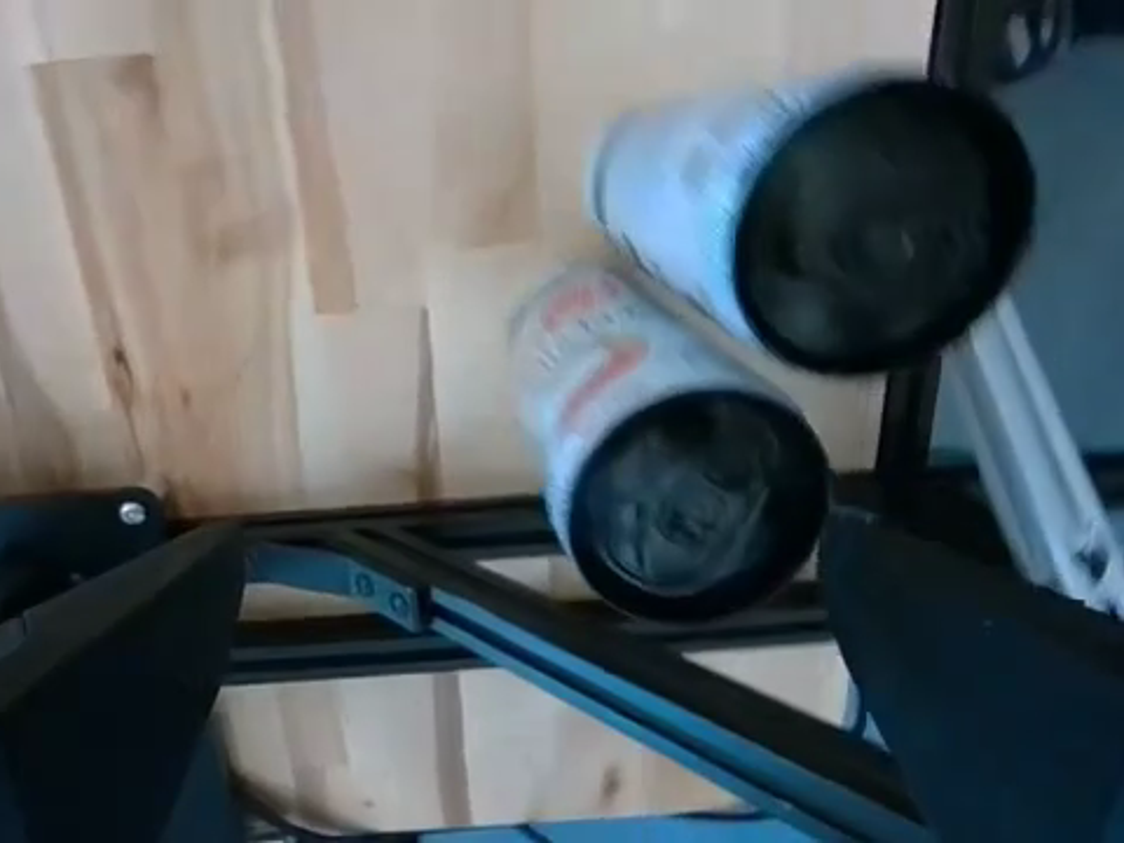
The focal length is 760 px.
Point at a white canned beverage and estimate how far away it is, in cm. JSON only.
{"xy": [684, 467], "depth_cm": 16.1}
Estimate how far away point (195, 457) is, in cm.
31.8
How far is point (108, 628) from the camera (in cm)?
7.3
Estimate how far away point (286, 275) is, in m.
0.292
